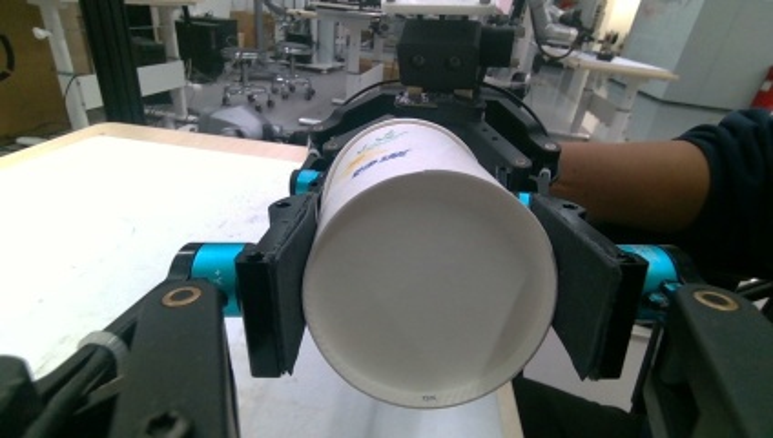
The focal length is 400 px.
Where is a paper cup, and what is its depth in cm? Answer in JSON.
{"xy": [431, 278], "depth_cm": 8.3}
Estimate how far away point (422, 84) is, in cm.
21.3
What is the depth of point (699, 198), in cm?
30.8
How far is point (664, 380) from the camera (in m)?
0.070
